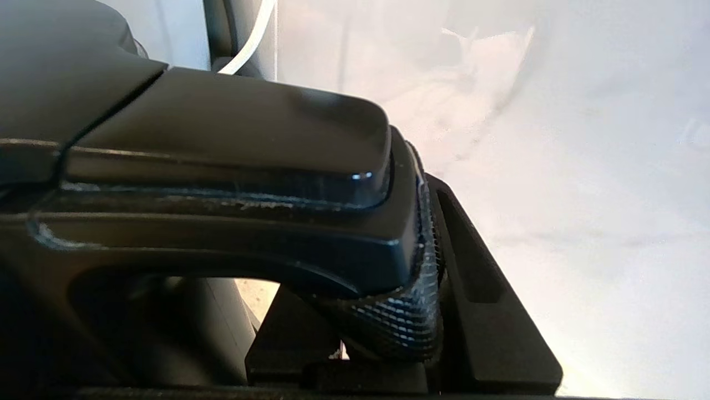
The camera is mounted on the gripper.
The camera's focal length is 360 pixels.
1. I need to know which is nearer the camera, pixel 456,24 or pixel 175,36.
Pixel 456,24.
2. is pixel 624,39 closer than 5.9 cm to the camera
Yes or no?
No.
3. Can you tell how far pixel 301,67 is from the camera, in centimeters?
34.2 cm.
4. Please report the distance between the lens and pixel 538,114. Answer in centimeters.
18.7 cm.
